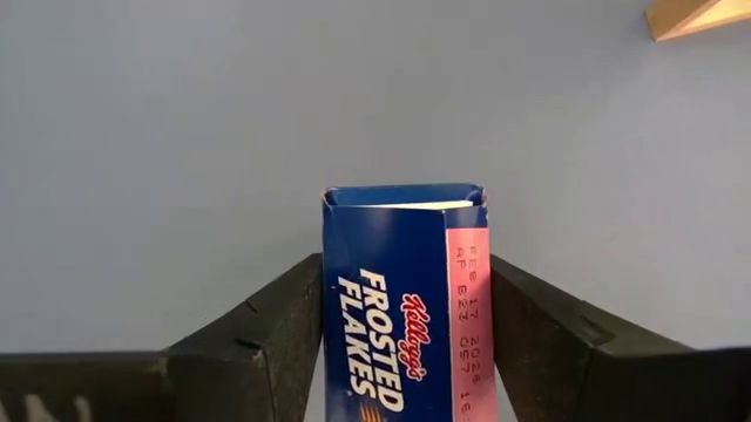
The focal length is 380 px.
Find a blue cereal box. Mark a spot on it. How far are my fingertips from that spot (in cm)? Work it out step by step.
Where the fingertips would meet: at (409, 272), depth ≈ 10.9 cm
Blue cereal box: at (407, 318), depth ≈ 8.3 cm
Ahead = object depth − fingertip depth = 8.3 − 10.9 = -2.6 cm
Right of the fingertips ≈ -0.3 cm
Down from the fingertips ≈ 0.6 cm
Distance = √(ahead² + right² + down²) = √((-2.6)² + (-0.3)² + 0.6²) = 2.7 cm
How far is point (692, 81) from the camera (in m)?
0.211
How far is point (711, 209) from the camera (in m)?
0.205
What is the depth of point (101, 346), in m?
0.221
